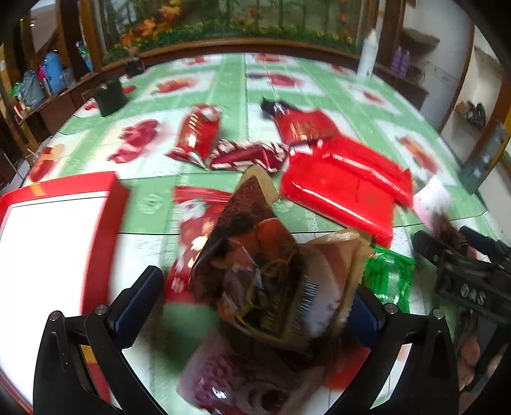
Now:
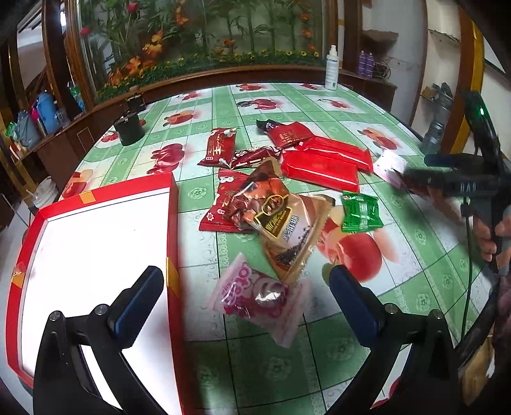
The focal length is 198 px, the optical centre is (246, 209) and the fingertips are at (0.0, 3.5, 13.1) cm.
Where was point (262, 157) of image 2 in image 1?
[254, 159]
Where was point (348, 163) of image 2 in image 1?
[383, 191]
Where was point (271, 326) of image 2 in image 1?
out of view
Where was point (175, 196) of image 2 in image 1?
[118, 205]
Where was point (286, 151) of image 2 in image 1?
[296, 153]
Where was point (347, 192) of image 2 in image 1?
[375, 247]
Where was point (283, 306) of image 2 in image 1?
out of view
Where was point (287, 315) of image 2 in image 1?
out of view
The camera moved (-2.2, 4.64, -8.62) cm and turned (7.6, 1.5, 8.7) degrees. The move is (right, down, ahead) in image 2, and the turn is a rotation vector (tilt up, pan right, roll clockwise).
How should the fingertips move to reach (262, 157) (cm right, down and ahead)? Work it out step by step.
Same point in image 1: (254, 159)
Lens distortion: small
With the camera's turn undone = (254, 159) rotated by (-7.6, -1.5, -8.7) degrees = (243, 186)
Parallax in y = 186 - 157 = 29 px
Pixels from centre = 186 - 209 = -23 px
Depth = (focal length · move down - pixels from centre · move ahead) / parallax = (198 · 4.64 - (-23) · (-8.62)) / 29 = (918.72 - 198.26) / 29 = 720.46 / 29 = 24.8 cm
Right of the camera ≈ 2.1 cm
Down from the camera ≈ -6.7 cm
Offset = (right, down, depth) - fingertips = (2.1, -6.7, 24.8) - (0.0, 3.5, 13.1) = (2.1, -10.2, 11.7) cm
Would closing now pinch that exact spot? no
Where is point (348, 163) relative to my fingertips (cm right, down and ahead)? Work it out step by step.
Same point in image 1: (383, 191)
Lens distortion: significant, but it mostly cancels in the depth
With the camera's turn undone = (383, 191) rotated by (-7.6, -1.5, -8.7) degrees = (372, 198)
Parallax in y = 198 - 163 = 35 px
Pixels from centre = 198 - 209 = -11 px
Depth = (focal length · move down - pixels from centre · move ahead) / parallax = (198 · 4.64 - (-11) · (-8.62)) / 35 = (918.72 - 94.82) / 35 = 823.9 / 35 = 23.5 cm
Right of the camera ≈ 13.7 cm
Down from the camera ≈ -6.1 cm
Offset = (right, down, depth) - fingertips = (13.7, -6.1, 23.5) - (0.0, 3.5, 13.1) = (13.7, -9.6, 10.4) cm
Would closing now pinch that exact spot? no
